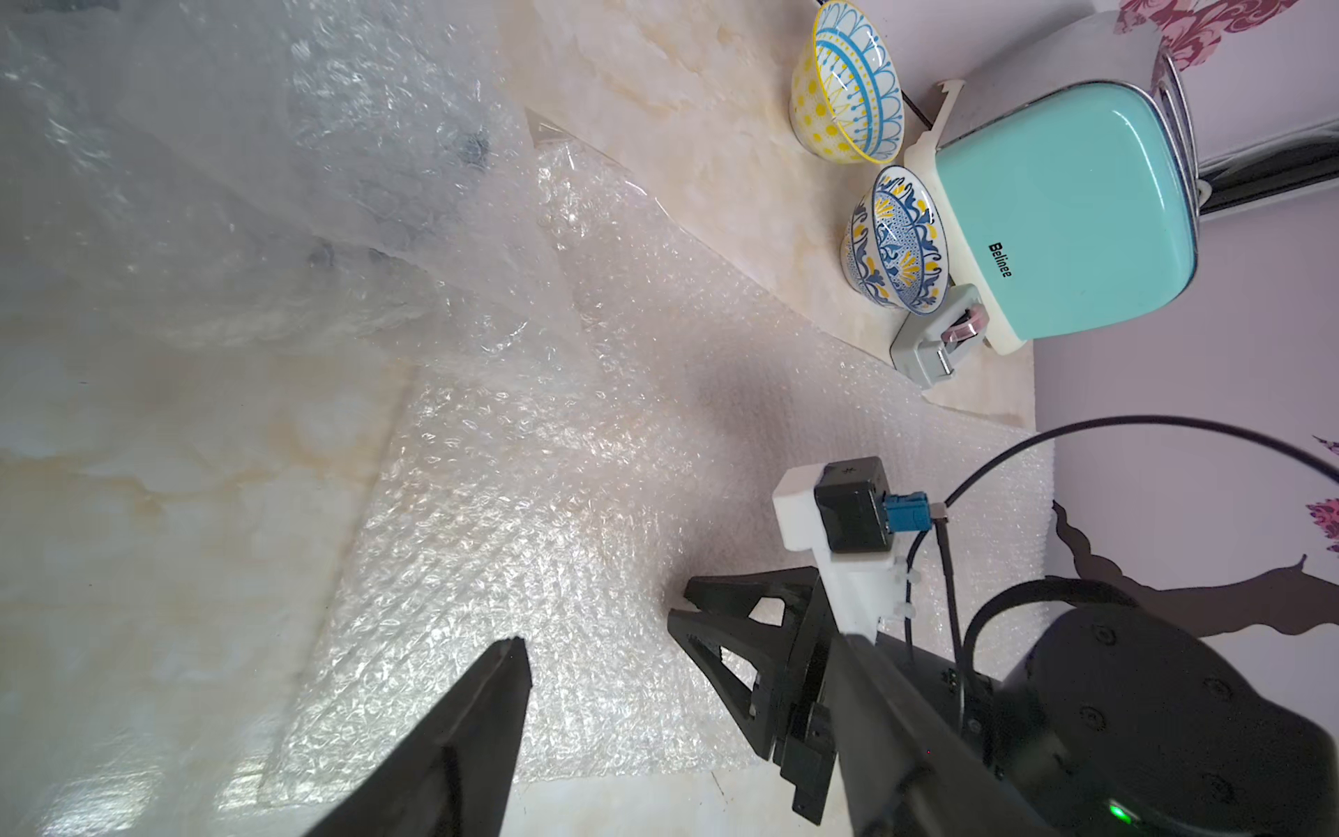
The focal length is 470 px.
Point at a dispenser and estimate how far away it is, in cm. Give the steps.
Location: (935, 342)
Edges: (903, 374), (978, 290)
Size in the image = √((978 - 903)² + (374 - 290)²) = 113 px
Actual size ≈ 11.3 cm
Depth = focal length · actual size / size in the image = 470 · 11.3 / 113 = 47.0 cm
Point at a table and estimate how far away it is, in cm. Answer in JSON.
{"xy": [146, 522], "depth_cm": 16.4}
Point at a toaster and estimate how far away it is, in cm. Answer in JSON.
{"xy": [1065, 217], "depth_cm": 43.8}
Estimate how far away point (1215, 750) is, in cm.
13.1
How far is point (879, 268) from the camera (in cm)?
36.8
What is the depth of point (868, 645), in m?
0.088
